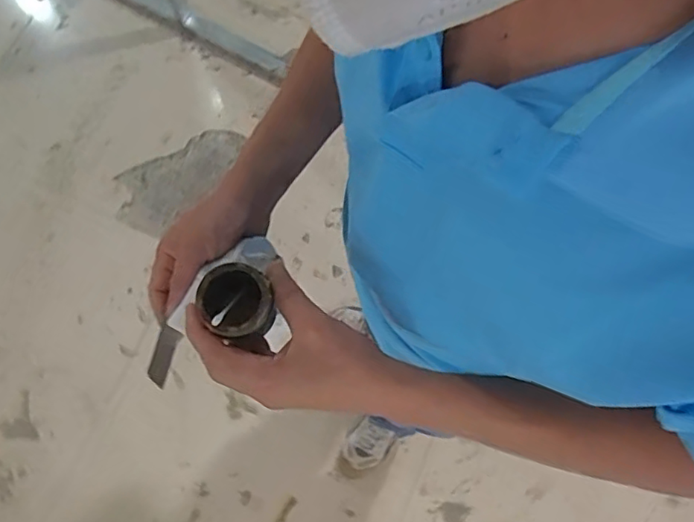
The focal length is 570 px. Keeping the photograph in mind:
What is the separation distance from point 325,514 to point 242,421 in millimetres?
302

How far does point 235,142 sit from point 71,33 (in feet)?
1.99

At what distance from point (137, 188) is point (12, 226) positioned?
1.167ft

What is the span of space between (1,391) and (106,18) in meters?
1.10

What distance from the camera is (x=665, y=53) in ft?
0.57

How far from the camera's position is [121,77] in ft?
5.43

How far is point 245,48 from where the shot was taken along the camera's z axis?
1.73 meters

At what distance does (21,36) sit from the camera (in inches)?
67.09

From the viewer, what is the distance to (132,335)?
1480mm

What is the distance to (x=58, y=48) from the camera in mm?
1692

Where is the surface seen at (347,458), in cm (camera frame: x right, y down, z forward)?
(0.1, 47.8, 137.5)

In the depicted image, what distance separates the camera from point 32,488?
53.05 inches

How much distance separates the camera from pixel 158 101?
162.8 cm

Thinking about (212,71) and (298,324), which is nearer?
(298,324)

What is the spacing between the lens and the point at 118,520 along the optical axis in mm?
1339

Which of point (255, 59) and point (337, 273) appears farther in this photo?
point (255, 59)

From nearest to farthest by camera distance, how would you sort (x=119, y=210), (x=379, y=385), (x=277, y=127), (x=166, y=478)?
(x=379, y=385) < (x=277, y=127) < (x=166, y=478) < (x=119, y=210)

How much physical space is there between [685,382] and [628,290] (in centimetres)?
4.2

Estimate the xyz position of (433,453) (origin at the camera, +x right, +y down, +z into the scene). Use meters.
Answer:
(0.212, 0.473, 1.402)

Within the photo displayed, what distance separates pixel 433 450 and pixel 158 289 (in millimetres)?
1061

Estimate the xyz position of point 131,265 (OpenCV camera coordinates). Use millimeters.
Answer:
(-581, 13, 1532)

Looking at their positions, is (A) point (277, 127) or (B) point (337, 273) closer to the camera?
(A) point (277, 127)

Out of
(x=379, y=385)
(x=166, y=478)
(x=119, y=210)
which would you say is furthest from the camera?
(x=119, y=210)
